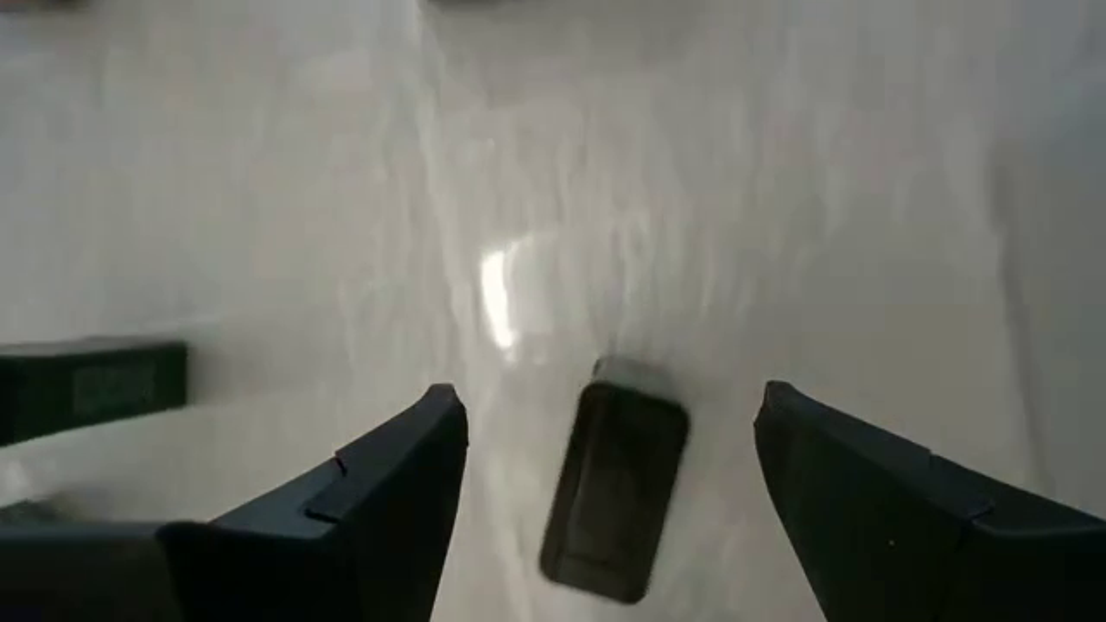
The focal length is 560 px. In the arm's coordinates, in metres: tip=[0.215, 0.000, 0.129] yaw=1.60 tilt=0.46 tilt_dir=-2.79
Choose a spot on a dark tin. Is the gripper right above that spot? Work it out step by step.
Dark tin: pixel (616, 484)
Where the gripper would land: (628, 392)
Offset right in the image ≈ -0.005 m
Offset up in the image ≈ -0.033 m
Image right, in the arm's axes = (cos(yaw), sin(yaw)) = (cos(1.60), sin(1.60)) = (-0.029, 1.000)
Image up, in the arm's axes = (-sin(yaw), cos(yaw)) = (-1.000, -0.029)
Move = offset right × image right + offset up × image up = -0.005 × (-0.029, 1.000) + (-0.033) × (-1.000, -0.029) = (0.033, -0.004) m
Target = tip + move = (0.215, 0.000) + (0.033, -0.004) = (0.248, -0.004) m
Distance to move = √(0.033² + (-0.004)²) = 0.033 m
Lined up (within 0.02 m)? 0.033 ≥ 0.02, so no
